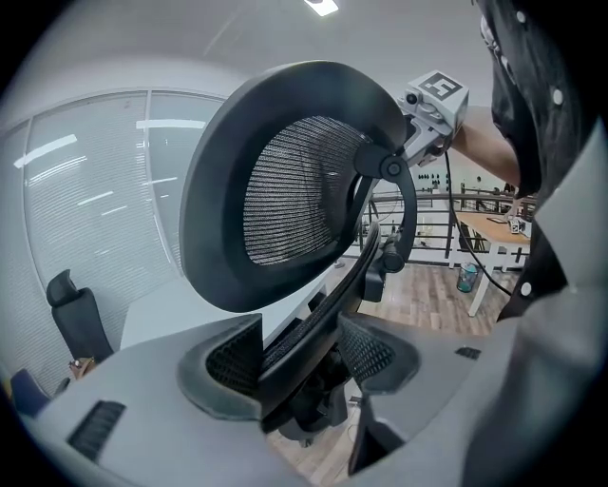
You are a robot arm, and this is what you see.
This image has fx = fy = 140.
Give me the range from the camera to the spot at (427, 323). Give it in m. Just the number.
0.853
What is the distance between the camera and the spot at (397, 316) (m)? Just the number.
1.035
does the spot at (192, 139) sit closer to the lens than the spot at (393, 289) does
Yes.
